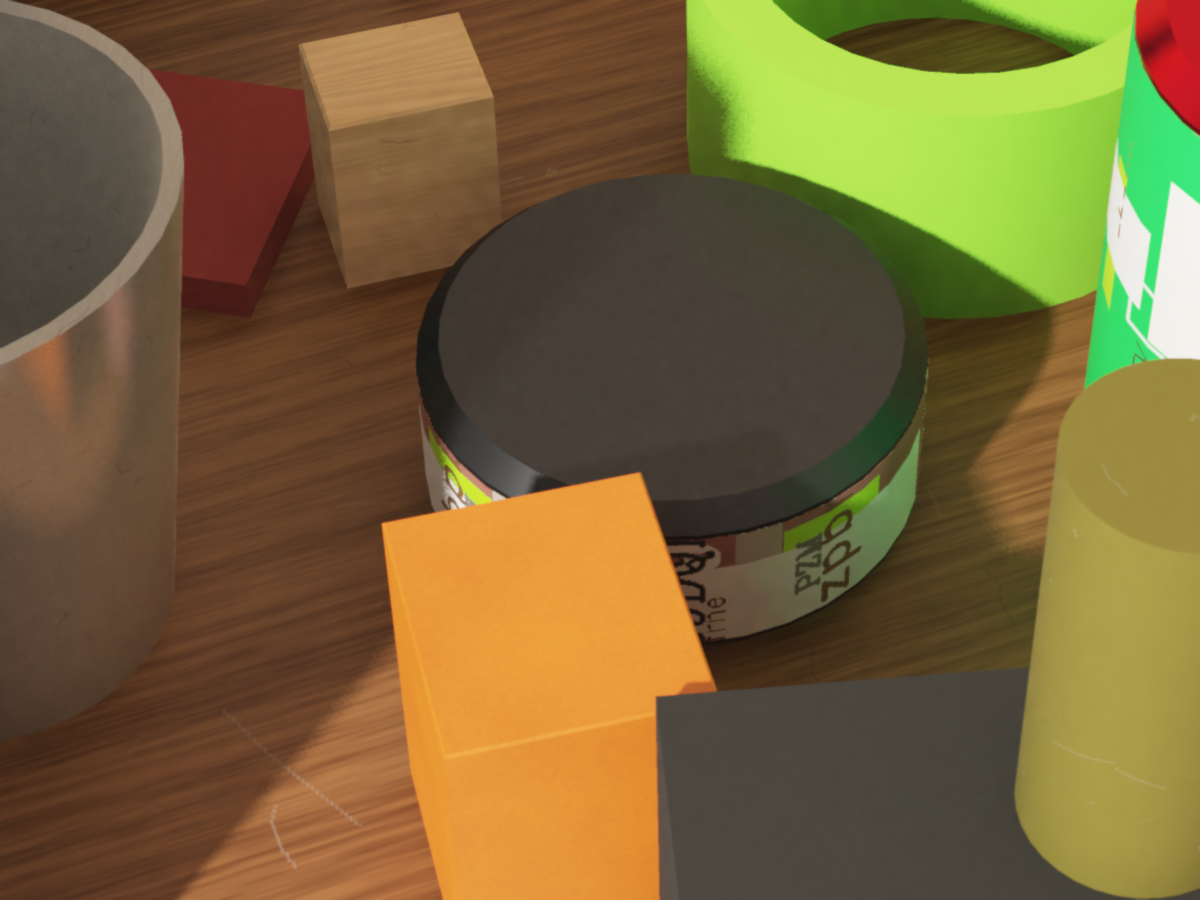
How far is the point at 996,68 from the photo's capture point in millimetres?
592

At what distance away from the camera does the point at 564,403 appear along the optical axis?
0.48 meters

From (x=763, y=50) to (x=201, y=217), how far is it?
4.37 inches

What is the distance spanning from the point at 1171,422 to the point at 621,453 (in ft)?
0.47

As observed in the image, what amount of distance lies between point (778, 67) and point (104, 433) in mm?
146

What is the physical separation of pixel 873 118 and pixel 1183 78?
10.0 centimetres

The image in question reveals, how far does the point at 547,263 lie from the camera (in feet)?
1.66

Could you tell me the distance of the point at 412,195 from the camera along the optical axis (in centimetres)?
54.1

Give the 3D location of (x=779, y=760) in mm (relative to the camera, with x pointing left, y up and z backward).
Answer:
(-24, -41, -394)

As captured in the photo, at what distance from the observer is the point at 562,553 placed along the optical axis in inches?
16.81

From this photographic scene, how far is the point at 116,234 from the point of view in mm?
476

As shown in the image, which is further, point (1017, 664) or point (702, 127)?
point (702, 127)

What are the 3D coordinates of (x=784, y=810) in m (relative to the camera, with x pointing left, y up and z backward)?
(-0.024, -0.047, -0.389)

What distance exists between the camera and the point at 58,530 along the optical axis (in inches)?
17.55

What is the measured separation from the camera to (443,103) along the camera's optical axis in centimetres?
52.8

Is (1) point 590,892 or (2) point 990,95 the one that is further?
(2) point 990,95

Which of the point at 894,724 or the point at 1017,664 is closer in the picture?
the point at 894,724
